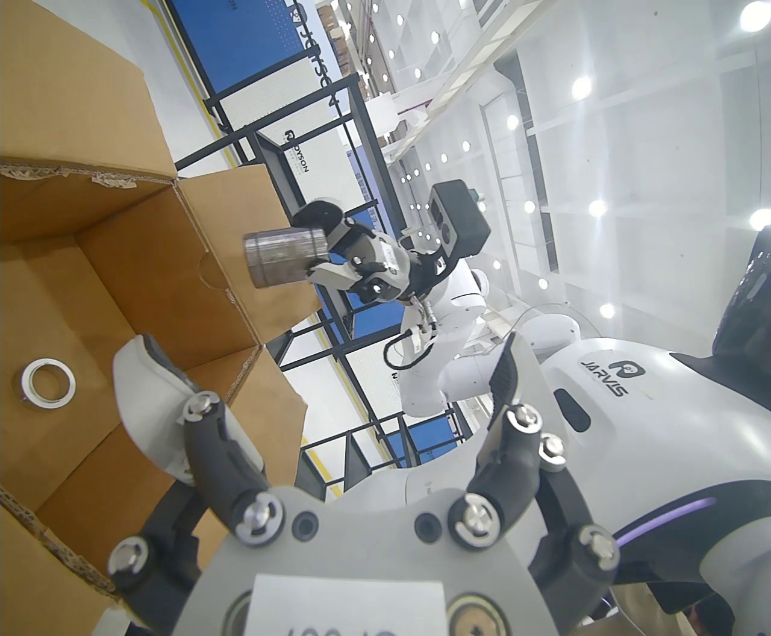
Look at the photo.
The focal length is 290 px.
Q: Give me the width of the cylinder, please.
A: My estimate is 46 mm.
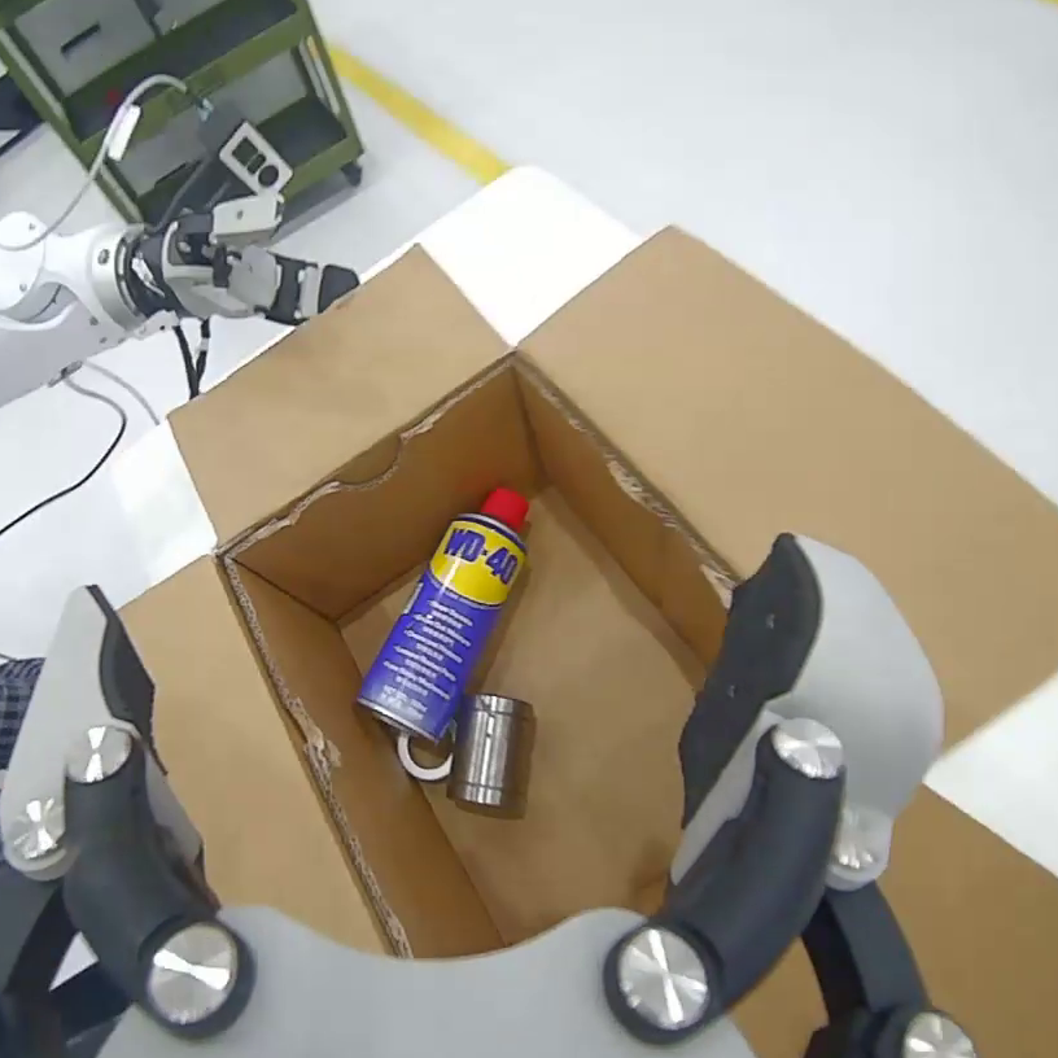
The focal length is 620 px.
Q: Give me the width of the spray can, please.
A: My estimate is 62 mm.
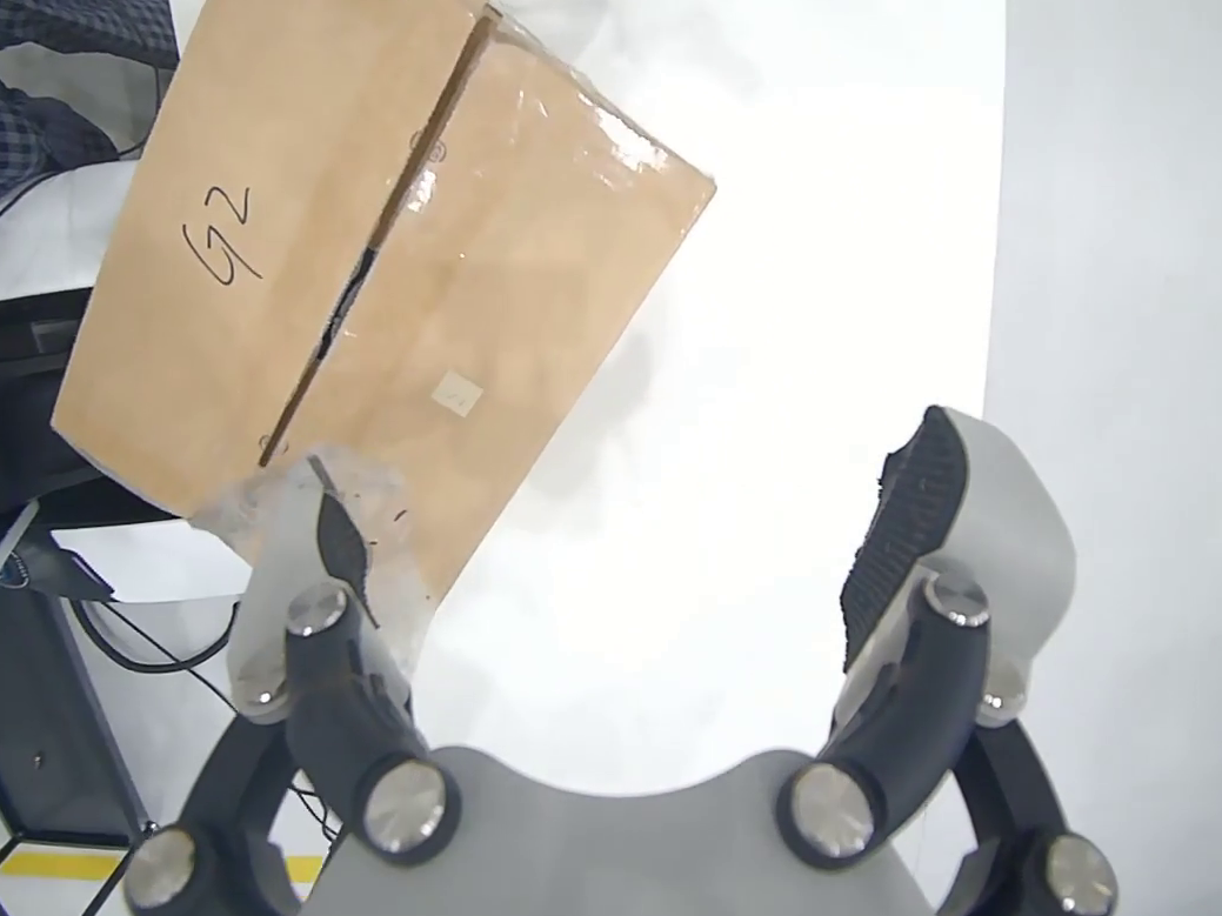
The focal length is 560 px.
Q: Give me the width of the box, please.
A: My estimate is 234 mm.
